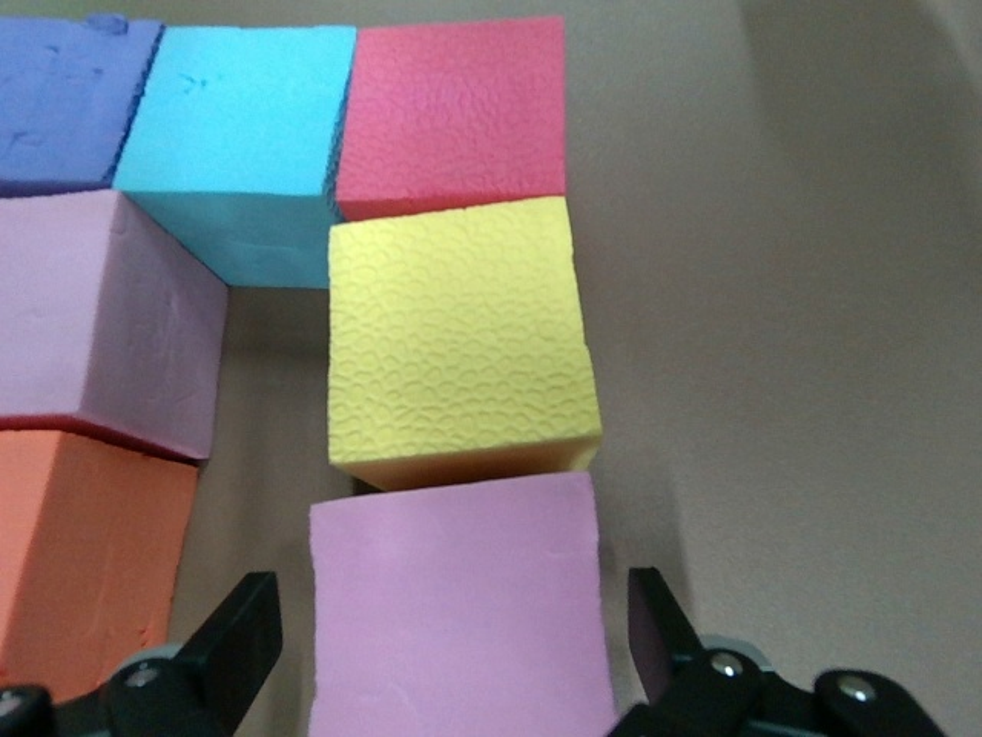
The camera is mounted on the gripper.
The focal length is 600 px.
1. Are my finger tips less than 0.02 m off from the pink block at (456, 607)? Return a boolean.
false
